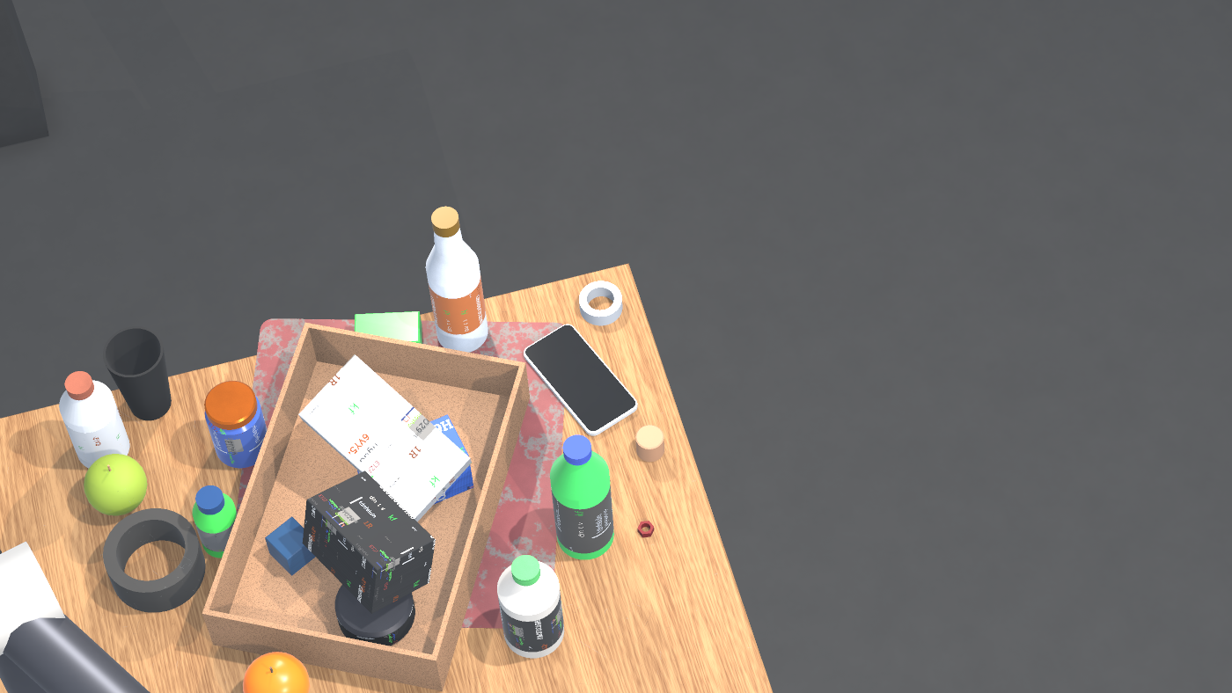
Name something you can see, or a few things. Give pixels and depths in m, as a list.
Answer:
- cup (139,370): 3.147 m

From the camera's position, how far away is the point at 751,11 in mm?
4412

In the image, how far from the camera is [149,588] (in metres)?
2.980

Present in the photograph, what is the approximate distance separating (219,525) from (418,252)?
124.1 cm

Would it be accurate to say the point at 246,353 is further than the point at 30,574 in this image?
Yes

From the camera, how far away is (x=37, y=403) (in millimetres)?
4061

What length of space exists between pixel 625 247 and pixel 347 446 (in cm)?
124.8

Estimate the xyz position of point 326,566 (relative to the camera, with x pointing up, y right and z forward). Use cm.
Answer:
(-23.9, -31.4, 296.8)

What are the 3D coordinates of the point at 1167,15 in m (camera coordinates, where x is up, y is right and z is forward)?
(0.529, 0.880, 4.377)

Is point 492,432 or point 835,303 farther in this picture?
point 835,303

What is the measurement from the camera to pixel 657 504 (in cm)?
306.9

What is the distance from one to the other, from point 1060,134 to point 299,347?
1.590 m

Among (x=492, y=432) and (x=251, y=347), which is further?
(x=251, y=347)

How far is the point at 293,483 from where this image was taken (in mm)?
3097

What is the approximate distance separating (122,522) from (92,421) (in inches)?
4.61

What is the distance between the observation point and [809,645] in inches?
149.64

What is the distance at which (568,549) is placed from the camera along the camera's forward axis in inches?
119.03

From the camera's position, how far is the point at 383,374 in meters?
3.171
